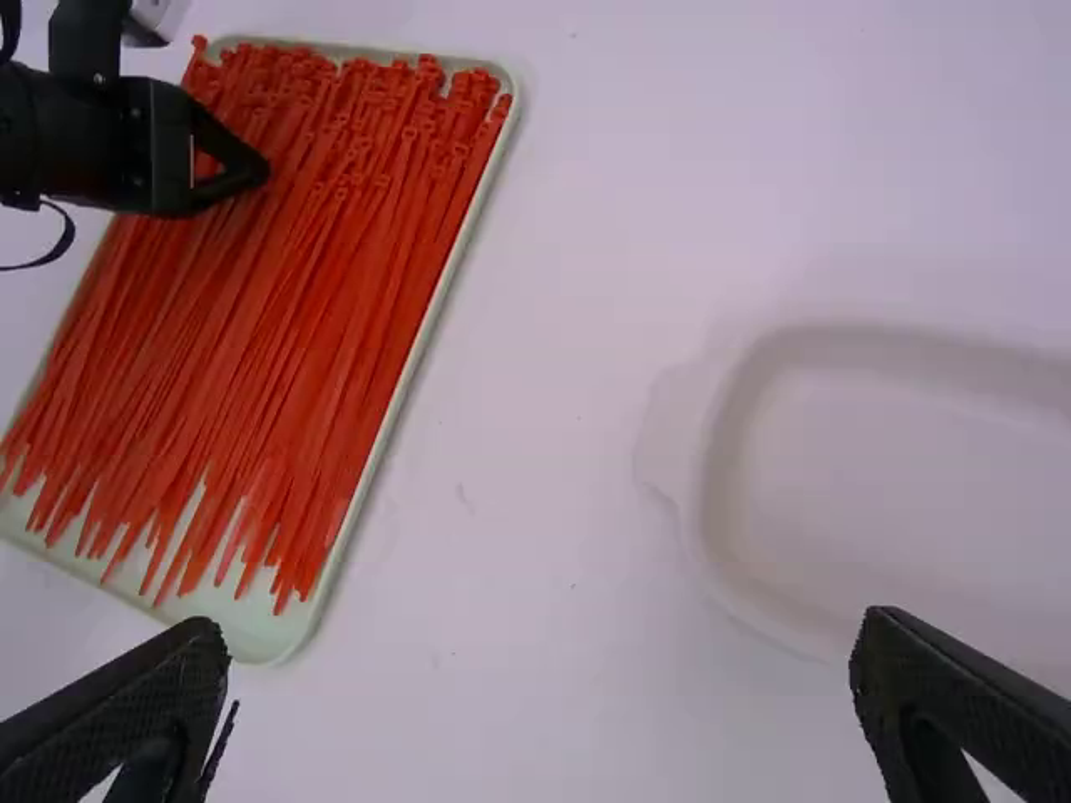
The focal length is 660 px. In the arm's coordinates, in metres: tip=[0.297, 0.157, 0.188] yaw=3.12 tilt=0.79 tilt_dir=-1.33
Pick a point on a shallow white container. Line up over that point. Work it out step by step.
Shallow white container: at (887, 485)
Going straight down, the gripper lands at: (667, 624)
Offset right in the image ≈ 0.101 m
Offset up in the image ≈ 0.058 m
Image right, in the arm's axes = (cos(yaw), sin(yaw)) = (cos(3.12), sin(3.12)) = (-1.000, 0.022)
Image up, in the arm's axes = (-sin(yaw), cos(yaw)) = (-0.022, -1.000)
Move = offset right * image right + offset up * image up = 0.101 * (-1.000, 0.022) + 0.058 * (-0.022, -1.000) = (-0.102, -0.056) m
New position = tip + move = (0.297, 0.157) + (-0.102, -0.056) = (0.195, 0.101) m
Distance to move = sqrt((-0.102)^2 + (-0.056)^2) = 0.116 m
Lined up before the move (within 0.02 m)? 0.116 >= 0.02, so no
